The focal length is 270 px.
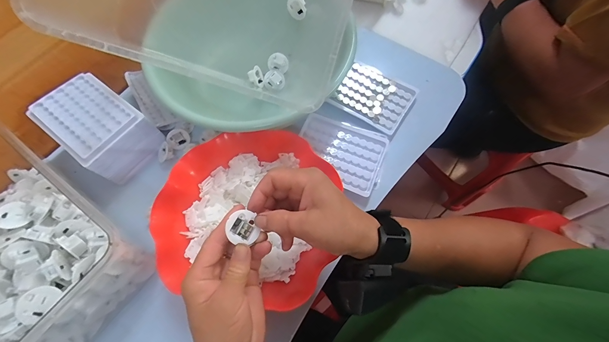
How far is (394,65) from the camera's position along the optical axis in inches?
18.96

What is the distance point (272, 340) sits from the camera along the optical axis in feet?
1.088

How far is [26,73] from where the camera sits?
1.216 ft

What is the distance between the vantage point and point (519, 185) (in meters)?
1.141

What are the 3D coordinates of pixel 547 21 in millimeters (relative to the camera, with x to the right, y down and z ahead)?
(412, -253, 463)

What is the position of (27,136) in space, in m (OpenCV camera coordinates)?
(-0.409, -0.051, 0.403)

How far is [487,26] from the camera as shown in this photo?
544 mm

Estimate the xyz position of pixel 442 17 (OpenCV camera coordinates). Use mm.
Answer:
(285, -318, 565)

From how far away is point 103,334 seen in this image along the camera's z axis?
331 mm

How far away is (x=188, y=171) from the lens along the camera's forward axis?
357 millimetres

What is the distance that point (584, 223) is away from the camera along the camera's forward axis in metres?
0.588

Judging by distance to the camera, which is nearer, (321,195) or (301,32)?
(321,195)

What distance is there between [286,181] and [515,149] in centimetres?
69.3

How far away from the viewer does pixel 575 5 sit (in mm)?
506

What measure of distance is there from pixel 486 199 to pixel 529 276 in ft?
3.862

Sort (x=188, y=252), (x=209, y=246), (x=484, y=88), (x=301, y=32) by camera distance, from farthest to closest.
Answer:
(x=484, y=88), (x=301, y=32), (x=188, y=252), (x=209, y=246)

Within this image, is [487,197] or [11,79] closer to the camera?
[11,79]

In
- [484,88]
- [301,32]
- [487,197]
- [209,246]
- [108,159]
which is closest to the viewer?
[209,246]

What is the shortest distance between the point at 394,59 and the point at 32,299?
56.8 cm

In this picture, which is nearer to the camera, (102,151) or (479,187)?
(102,151)

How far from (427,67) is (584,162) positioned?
99.4 centimetres

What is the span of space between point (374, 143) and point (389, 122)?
0.153 ft

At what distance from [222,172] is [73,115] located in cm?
21.1
